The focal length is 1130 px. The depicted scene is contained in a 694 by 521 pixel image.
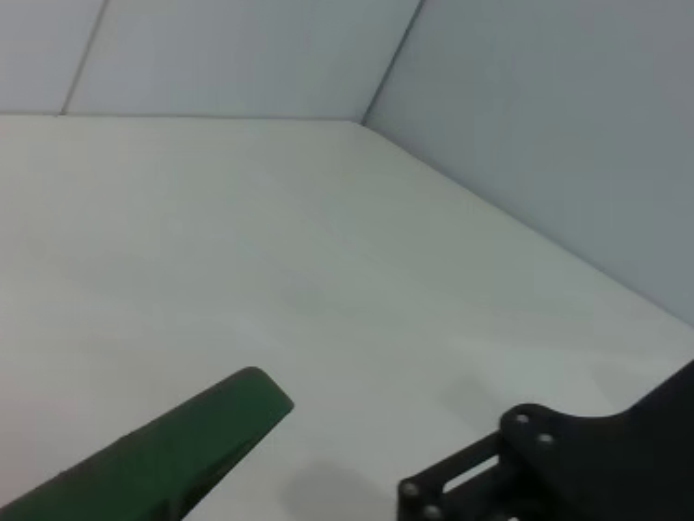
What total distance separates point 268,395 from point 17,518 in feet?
0.306

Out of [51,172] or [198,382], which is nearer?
[198,382]

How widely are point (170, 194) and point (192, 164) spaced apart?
0.063 meters

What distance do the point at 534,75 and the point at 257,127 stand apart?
24.1cm

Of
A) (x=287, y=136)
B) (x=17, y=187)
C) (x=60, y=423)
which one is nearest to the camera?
(x=60, y=423)

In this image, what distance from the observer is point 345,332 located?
0.563 meters

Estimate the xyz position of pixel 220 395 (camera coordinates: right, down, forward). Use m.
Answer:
(-0.031, 0.033, 0.276)

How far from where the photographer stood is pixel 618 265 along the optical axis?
2.948 ft

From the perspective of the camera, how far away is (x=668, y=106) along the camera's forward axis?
0.865 m

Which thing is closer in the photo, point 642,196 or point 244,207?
point 244,207

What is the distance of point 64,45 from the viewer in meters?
0.609

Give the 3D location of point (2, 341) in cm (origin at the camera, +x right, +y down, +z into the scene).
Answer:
(-12.5, 2.9, 41.2)

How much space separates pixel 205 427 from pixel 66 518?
2.18 inches

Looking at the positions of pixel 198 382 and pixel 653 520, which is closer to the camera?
pixel 653 520

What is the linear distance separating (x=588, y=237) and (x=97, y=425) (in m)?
0.590

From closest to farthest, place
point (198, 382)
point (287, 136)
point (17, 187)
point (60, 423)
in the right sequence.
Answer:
point (60, 423)
point (198, 382)
point (17, 187)
point (287, 136)

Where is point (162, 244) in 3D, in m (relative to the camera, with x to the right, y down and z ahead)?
(-0.090, -0.008, 0.555)

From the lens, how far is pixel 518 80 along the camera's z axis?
91.6cm

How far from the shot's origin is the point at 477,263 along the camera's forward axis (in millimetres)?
772

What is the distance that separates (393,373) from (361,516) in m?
0.134

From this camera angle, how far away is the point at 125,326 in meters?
0.464

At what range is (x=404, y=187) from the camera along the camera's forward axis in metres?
0.862

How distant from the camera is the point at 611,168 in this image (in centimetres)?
89.1
